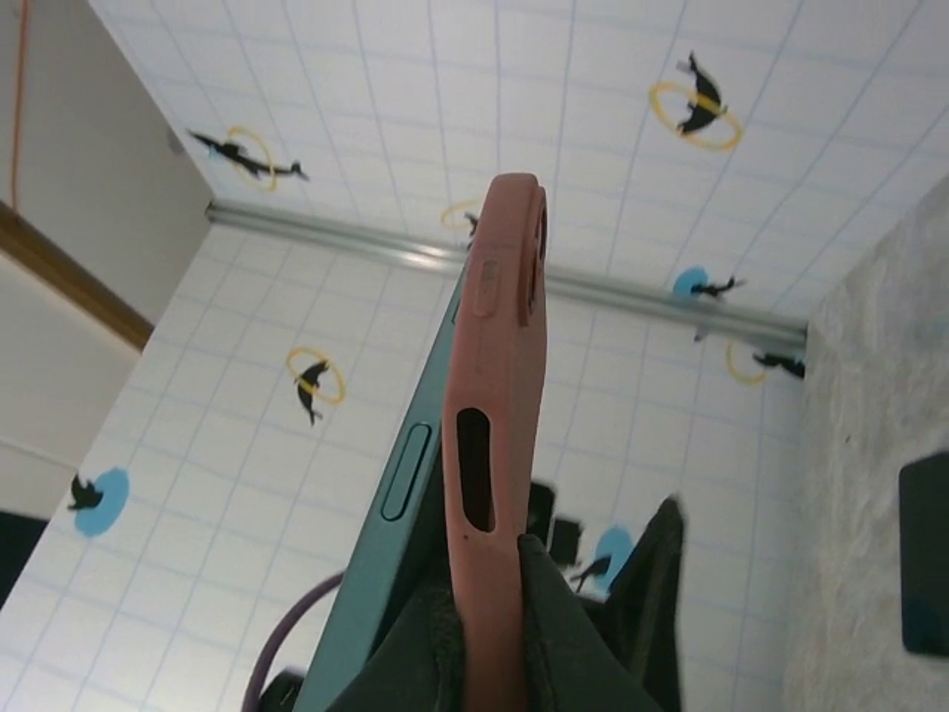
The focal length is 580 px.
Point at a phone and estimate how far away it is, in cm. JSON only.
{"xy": [924, 478], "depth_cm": 45.0}
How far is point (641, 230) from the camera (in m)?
0.757
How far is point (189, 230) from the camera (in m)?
2.347
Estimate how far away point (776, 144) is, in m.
0.582
